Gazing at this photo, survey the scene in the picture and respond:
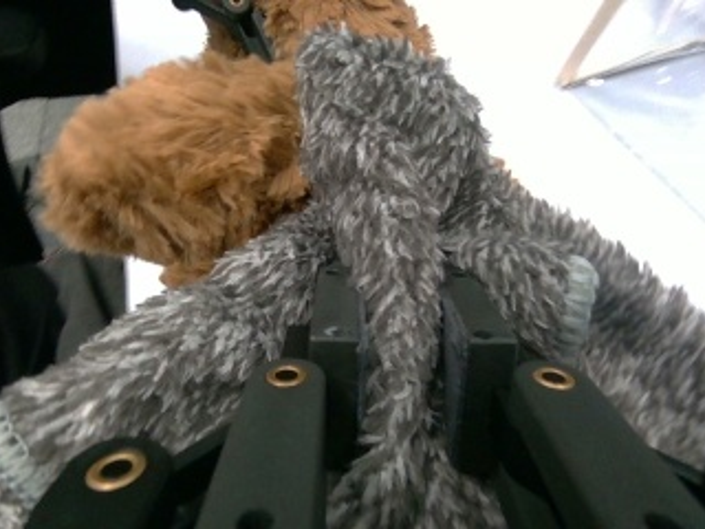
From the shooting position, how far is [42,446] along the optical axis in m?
0.07

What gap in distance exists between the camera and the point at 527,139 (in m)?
0.31

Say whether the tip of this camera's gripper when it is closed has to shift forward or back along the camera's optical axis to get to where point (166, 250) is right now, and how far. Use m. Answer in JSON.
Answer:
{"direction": "forward", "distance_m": 0.036}

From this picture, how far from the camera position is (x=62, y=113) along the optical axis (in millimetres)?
1492

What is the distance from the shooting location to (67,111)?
59.13 inches

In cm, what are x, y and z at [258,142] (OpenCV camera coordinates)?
(-2.9, -3.8, 14.8)

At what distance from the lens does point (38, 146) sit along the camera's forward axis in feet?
4.58

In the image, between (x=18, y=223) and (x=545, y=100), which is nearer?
(x=545, y=100)

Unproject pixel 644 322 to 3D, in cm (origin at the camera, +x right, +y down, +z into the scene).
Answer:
(6.1, 1.2, 10.0)

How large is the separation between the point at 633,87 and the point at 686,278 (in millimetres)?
167

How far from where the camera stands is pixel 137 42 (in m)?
0.40

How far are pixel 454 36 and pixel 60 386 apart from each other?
39.0 cm

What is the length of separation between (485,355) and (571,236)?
49mm

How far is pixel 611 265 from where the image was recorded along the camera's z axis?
0.340 feet

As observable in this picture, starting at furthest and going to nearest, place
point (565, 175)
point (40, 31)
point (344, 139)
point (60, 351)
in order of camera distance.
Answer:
point (40, 31)
point (60, 351)
point (565, 175)
point (344, 139)

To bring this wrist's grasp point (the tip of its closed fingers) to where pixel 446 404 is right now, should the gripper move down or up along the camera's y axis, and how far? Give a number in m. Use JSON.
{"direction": "down", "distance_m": 0.018}

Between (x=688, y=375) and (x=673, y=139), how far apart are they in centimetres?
26.4

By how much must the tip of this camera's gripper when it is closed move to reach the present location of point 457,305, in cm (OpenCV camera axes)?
(1.1, 0.0, -2.9)

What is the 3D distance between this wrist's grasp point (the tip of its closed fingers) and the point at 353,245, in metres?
0.02

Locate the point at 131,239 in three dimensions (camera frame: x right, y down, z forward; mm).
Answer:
(-69, -8, 148)

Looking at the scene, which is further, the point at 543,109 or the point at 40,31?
the point at 40,31

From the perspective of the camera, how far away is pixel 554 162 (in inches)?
11.55

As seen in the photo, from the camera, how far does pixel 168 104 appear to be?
149 mm

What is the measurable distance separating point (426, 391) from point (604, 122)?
29.9cm

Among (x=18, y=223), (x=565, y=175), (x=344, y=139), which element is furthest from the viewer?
(x=18, y=223)

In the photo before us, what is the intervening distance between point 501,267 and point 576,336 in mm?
20

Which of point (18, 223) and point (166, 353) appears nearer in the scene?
point (166, 353)
